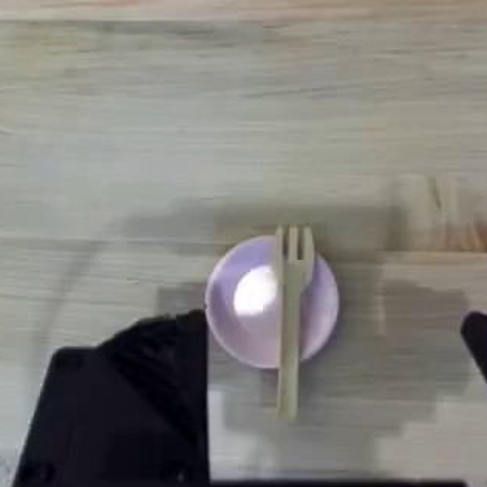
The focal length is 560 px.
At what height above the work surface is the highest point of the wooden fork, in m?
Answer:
0.018 metres
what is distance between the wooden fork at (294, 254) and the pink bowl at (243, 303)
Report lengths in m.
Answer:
0.044 metres
